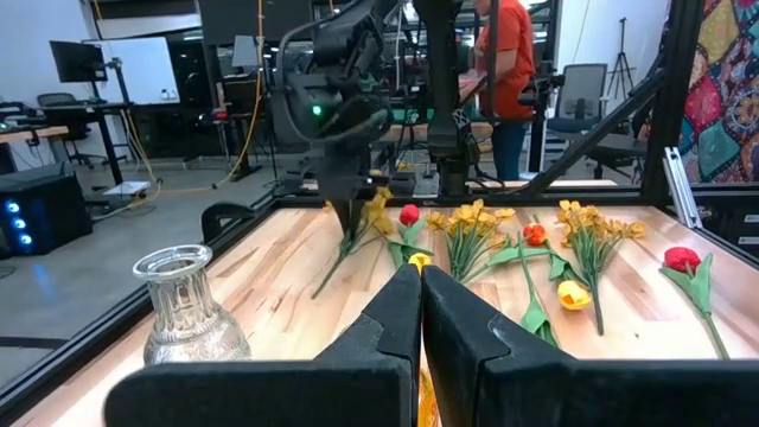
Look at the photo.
The remaining forward travel before the fingers are even with the stem at <707, 316> is 233 millimetres.
The gripper is lined up with the stem at <707, 316> once it moves 318 millimetres right and 171 millimetres down.
